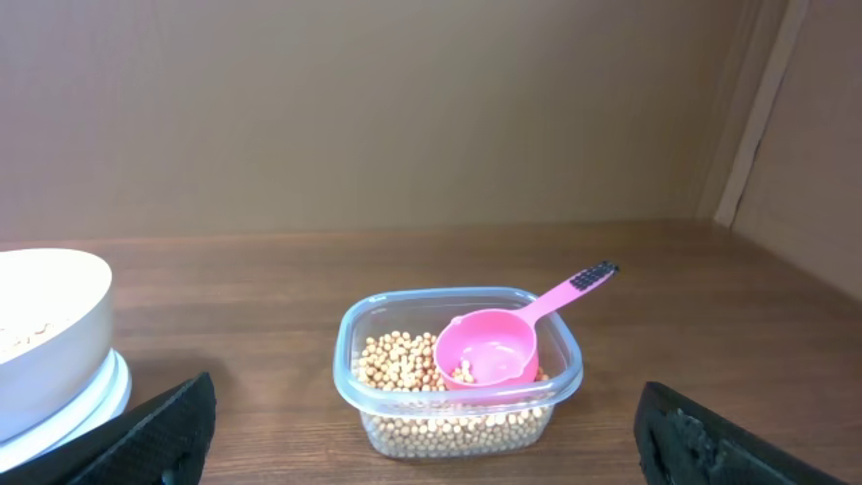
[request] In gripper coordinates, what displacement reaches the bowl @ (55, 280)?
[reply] 29.0 centimeters left; 9.6 centimeters down; 22.0 centimeters forward
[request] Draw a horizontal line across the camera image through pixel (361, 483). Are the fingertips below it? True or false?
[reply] false
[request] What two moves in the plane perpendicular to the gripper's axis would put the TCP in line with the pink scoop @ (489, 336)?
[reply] 4.7 centimeters right; 13.3 centimeters down
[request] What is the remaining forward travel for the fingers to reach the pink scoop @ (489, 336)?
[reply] roughly 20.3 centimeters
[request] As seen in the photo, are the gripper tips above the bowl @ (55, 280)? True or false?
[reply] false
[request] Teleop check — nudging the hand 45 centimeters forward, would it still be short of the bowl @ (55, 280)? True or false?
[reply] false
